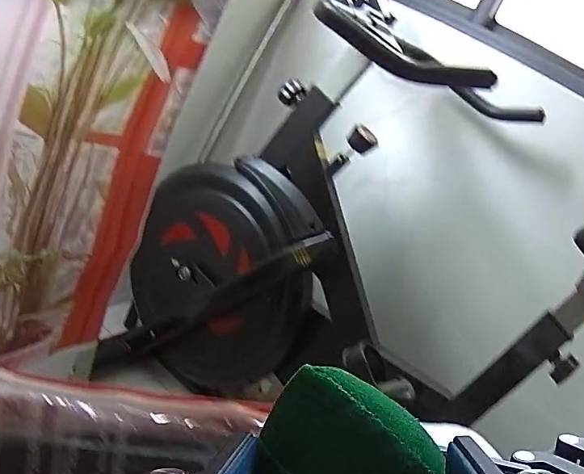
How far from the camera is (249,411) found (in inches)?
15.90

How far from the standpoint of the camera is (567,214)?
112.4 centimetres

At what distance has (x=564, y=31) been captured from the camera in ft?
4.13

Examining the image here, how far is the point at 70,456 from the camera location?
319mm

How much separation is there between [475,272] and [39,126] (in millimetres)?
904

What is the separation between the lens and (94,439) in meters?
0.33

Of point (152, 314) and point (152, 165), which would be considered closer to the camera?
point (152, 165)

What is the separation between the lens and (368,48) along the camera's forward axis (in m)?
0.83

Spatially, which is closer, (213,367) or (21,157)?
(21,157)

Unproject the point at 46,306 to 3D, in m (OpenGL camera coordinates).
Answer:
(-0.401, -0.104, -0.919)

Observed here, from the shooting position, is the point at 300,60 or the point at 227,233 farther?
the point at 300,60

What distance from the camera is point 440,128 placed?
1.27 m

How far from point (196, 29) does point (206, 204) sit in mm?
456

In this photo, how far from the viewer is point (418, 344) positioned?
1.31 metres

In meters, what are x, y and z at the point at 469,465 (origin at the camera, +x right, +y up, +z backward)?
(0.038, -0.049, -0.118)

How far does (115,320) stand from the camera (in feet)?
4.71

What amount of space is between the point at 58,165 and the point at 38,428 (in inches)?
22.07

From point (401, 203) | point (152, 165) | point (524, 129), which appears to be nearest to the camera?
point (152, 165)

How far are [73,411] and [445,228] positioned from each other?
3.475ft

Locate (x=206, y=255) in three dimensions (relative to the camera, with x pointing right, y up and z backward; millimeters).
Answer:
(-179, -37, -1252)

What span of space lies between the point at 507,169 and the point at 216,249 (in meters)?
0.63

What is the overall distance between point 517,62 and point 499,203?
307 mm

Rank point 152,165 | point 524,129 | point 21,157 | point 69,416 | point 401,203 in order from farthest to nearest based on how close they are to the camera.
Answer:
point 401,203, point 524,129, point 152,165, point 21,157, point 69,416
